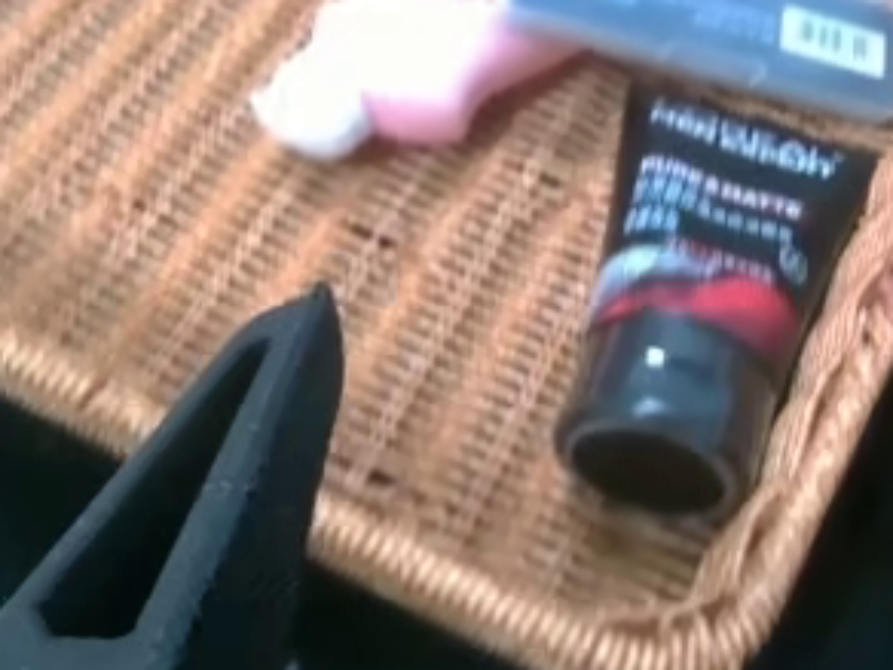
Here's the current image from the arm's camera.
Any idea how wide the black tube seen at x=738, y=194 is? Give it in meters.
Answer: 0.05 m
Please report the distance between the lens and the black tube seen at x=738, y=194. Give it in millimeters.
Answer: 262 mm
